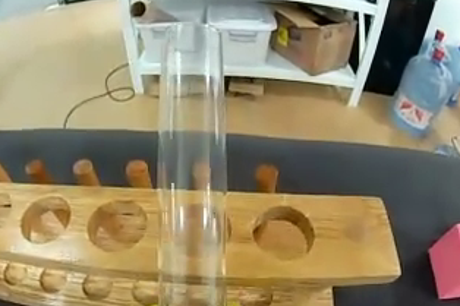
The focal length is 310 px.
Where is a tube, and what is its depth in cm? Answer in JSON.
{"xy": [194, 155], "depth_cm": 9.4}
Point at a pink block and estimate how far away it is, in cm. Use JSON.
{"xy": [457, 258], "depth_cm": 14.9}
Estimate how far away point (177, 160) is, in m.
0.095
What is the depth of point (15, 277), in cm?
16.8
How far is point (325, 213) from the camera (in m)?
0.108
